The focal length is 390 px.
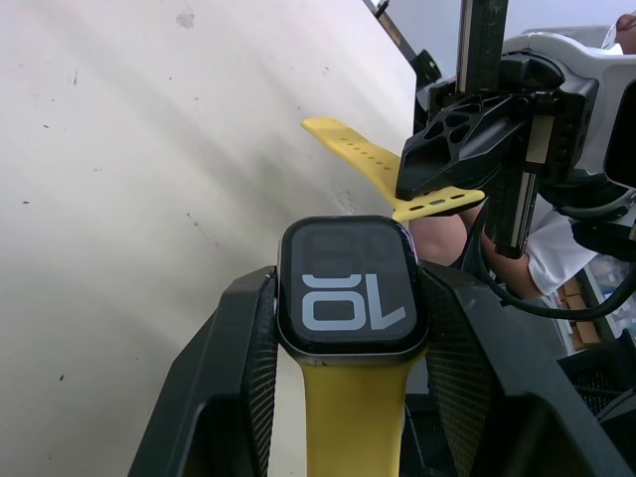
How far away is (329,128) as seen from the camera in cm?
22.4

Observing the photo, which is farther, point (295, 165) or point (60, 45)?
point (295, 165)

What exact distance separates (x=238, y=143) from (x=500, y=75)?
4.58 inches

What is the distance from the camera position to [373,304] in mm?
88

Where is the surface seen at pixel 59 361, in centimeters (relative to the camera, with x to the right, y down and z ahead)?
(-6.7, 3.2, 10.1)

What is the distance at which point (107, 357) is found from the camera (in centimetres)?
10.9

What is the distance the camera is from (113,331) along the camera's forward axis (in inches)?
4.46

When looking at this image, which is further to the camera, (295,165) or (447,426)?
(295,165)

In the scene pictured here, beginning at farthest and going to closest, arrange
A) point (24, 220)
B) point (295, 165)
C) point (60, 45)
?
point (295, 165)
point (60, 45)
point (24, 220)

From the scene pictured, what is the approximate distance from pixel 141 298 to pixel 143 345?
15mm

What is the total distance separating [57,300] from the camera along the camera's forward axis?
0.350 feet

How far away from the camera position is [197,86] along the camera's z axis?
183 millimetres

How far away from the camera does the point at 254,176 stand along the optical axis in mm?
185

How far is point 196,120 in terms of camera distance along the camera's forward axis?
17.3 centimetres

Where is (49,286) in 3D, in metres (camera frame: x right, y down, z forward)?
(-0.073, 0.013, 0.107)

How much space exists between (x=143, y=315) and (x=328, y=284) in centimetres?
6.5

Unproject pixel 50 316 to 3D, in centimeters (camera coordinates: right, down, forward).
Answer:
(-7.1, 2.1, 10.4)

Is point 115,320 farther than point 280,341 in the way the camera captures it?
Yes

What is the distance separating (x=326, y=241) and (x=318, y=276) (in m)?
0.011

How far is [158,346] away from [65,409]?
0.028 meters

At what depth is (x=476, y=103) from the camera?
0.151m

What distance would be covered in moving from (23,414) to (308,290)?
0.074 metres

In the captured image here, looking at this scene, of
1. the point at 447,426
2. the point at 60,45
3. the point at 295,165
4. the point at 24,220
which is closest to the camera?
the point at 447,426
